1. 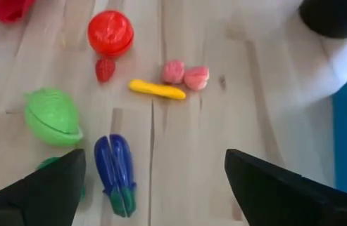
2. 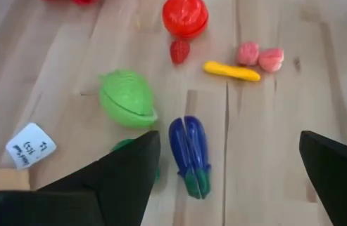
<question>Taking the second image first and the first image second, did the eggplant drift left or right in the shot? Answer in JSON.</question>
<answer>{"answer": "left"}</answer>
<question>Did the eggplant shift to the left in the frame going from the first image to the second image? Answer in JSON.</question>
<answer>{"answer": "no"}</answer>
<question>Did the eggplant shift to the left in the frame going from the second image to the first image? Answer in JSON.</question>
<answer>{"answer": "yes"}</answer>
